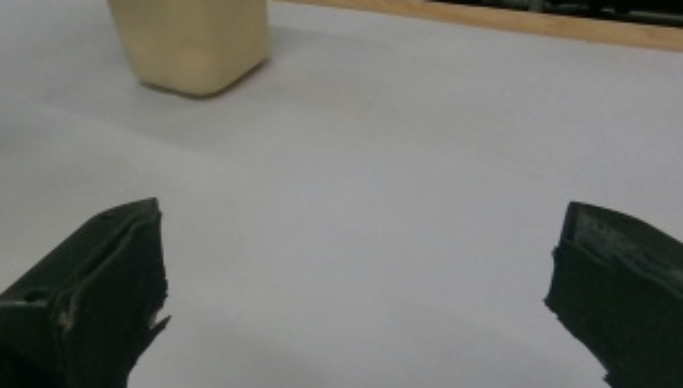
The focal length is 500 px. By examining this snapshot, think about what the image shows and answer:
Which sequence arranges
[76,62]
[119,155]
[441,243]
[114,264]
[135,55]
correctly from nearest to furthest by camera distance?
[114,264] < [441,243] < [119,155] < [135,55] < [76,62]

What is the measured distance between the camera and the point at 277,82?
0.341 meters

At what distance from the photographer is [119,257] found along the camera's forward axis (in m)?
0.074

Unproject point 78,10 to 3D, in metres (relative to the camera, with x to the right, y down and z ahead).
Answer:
(-0.271, -0.189, 0.490)

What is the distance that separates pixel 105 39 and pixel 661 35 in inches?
18.31

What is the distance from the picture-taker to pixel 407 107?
1.007ft

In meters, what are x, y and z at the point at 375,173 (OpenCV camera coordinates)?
(0.017, -0.010, 0.258)

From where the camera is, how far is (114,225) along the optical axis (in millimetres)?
78

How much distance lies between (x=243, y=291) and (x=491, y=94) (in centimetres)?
20.3

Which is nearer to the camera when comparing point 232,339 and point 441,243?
point 232,339

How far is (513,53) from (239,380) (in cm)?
29.5

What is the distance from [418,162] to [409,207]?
36mm

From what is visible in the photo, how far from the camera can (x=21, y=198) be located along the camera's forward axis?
254 millimetres

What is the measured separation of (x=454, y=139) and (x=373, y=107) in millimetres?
58

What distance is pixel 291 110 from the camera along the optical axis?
1.020ft

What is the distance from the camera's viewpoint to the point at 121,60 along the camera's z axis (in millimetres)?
388

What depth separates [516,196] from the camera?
0.239 meters

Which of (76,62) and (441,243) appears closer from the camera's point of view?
(441,243)

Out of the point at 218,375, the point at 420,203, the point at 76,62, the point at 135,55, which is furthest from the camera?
the point at 76,62

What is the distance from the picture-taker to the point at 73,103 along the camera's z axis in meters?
0.335

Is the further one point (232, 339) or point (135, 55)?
point (135, 55)

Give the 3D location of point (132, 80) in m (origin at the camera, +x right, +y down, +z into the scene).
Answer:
(-0.155, -0.084, 0.357)
